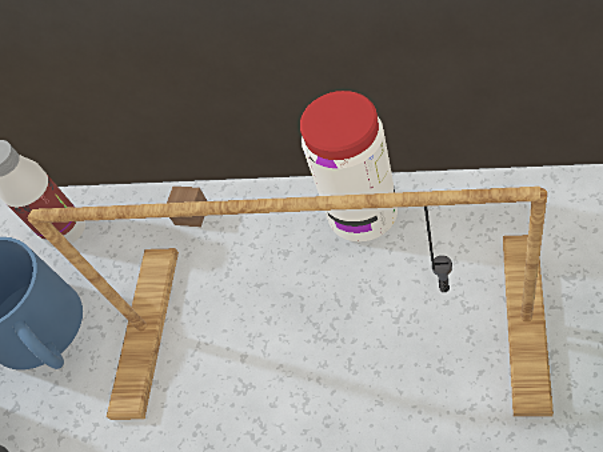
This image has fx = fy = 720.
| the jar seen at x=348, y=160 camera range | 55.8 centimeters. |
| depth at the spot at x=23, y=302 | 60.1 centimeters. |
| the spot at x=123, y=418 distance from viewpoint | 60.5 centimeters. |
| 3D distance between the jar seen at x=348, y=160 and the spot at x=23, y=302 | 28.3 centimeters. |
